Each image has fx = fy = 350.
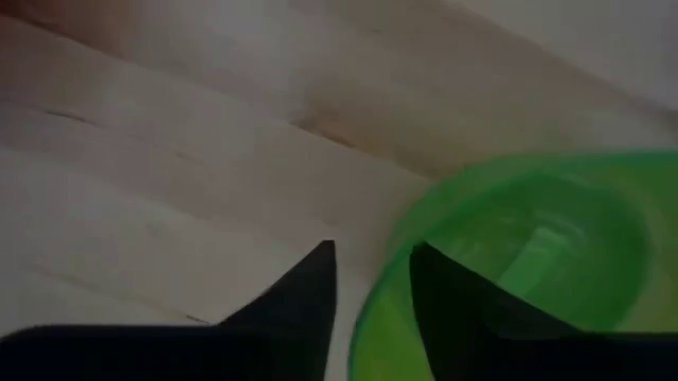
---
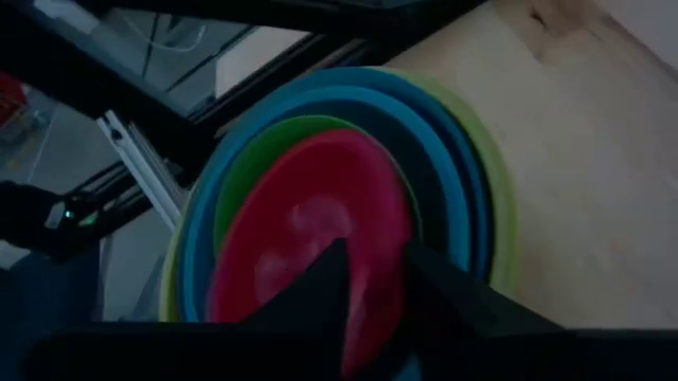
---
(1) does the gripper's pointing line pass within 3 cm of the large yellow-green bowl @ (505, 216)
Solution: no
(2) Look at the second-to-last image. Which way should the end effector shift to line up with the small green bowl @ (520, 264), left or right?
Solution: right
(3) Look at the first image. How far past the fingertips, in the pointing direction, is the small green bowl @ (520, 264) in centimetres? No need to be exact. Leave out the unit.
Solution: 1
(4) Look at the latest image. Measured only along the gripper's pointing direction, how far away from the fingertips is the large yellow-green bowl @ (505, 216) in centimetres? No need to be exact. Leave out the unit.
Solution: 1
